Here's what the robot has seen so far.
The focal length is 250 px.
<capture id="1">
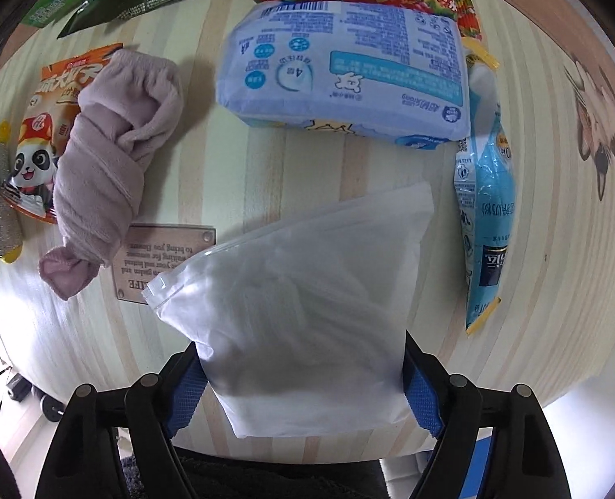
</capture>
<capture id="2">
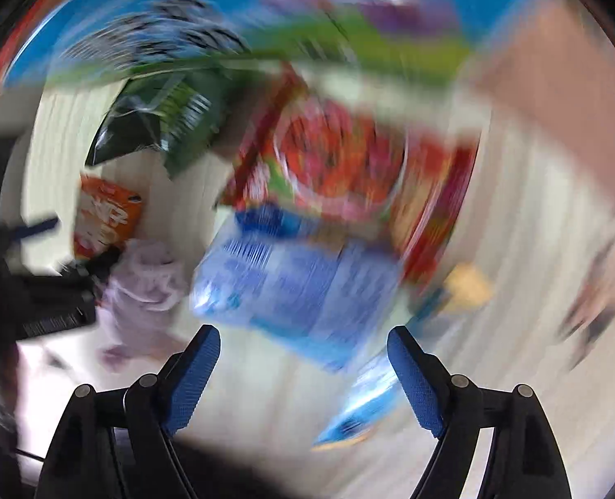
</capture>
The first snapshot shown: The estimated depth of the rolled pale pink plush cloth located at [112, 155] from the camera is 9cm.
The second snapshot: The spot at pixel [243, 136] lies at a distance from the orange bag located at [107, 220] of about 13cm.
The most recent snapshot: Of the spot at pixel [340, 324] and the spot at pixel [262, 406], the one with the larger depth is the spot at pixel [262, 406].
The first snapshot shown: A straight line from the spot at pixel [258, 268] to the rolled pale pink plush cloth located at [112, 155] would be 9cm long.
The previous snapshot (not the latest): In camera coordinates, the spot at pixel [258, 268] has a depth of 9cm.
